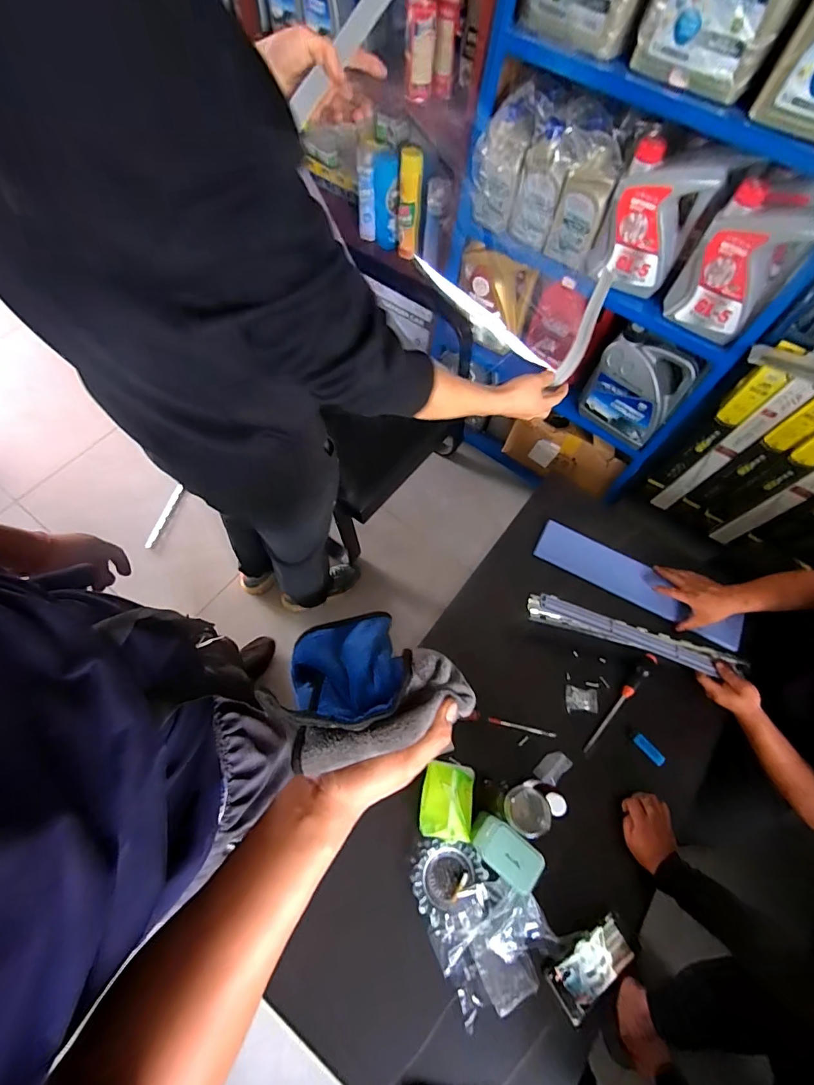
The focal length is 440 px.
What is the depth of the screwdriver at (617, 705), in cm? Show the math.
Edge pixels: (654, 655), (582, 748)
Physical span across the view ≈ 24.4 cm
Apparent span = √((654 - 582)² + (748 - 655)²) = 118 px
Depth = focal length · physical span / apparent span = 440 · 24.4 / 118 = 91.0 cm
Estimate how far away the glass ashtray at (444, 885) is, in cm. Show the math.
Edge pixels: (440, 841), (440, 922)
Physical span across the view ≈ 14.4 cm
Apparent span = 922 - 841 = 81 px
Depth = focal length · physical span / apparent span = 440 · 14.4 / 81 = 78.2 cm
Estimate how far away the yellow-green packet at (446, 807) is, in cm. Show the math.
Edge pixels: (449, 761), (443, 842)
Physical span across the view ≈ 14.7 cm
Apparent span = √((449 - 443)² + (842 - 761)²) = 81 px
Depth = focal length · physical span / apparent span = 440 · 14.7 / 81 = 79.9 cm
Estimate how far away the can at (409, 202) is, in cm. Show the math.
Edge pixels: (411, 145), (408, 260)
Physical span across the view ≈ 34.6 cm
Apparent span = √((411 - 408)² + (260 - 145)²) = 115 px
Depth = focal length · physical span / apparent span = 440 · 34.6 / 115 = 132.4 cm
